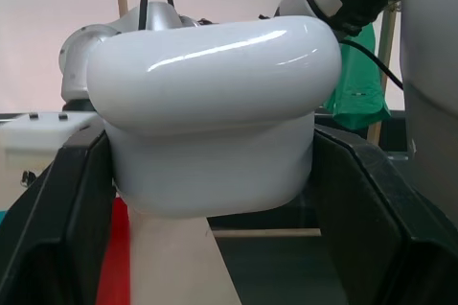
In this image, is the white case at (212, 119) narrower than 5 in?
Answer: yes
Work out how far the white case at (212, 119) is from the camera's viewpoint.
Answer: 7.7 cm
